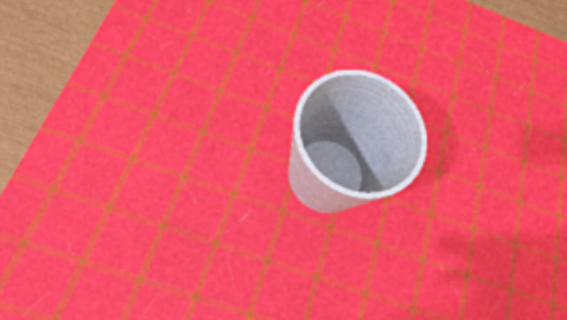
How far away from the viewer does the cup at pixel 353,141 sit?
=> Somewhere near 34.3 centimeters.
How far into the scene is the spot at 28,298, counting from the camera?
=> The depth is 29.1 centimeters.
Less than 50 centimeters from the camera: is that where the spot at 155,240 is?
=> yes
closer one? the spot at 106,271 / the spot at 244,41
=> The spot at 106,271 is in front.
Please report the distance between the lens and the spot at 495,16.
=> Around 42.9 centimeters.
If you stretched a string from the cup at pixel 353,141 straight to the spot at 244,41, how long would it be?
=> Best guess: 11.4 centimeters.
